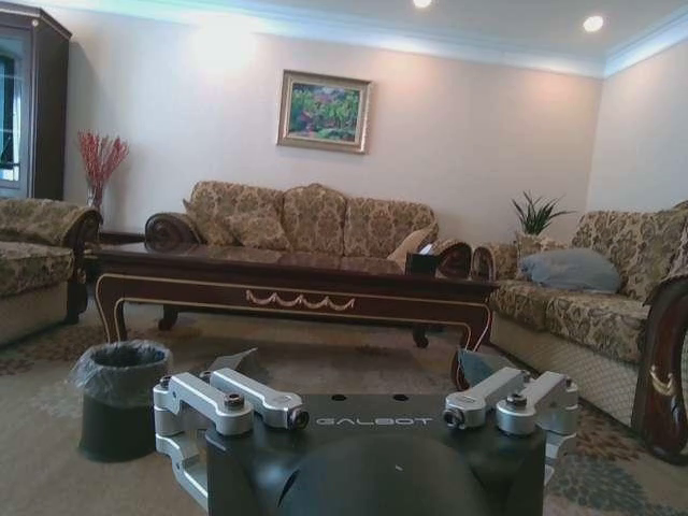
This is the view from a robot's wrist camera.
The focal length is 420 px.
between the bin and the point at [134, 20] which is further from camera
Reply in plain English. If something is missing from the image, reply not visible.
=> The point at [134, 20] is more distant.
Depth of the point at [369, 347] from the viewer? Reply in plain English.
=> The point at [369, 347] sits about 245 centimeters away.
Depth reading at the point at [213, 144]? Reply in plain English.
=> Estimated at 367 centimeters.
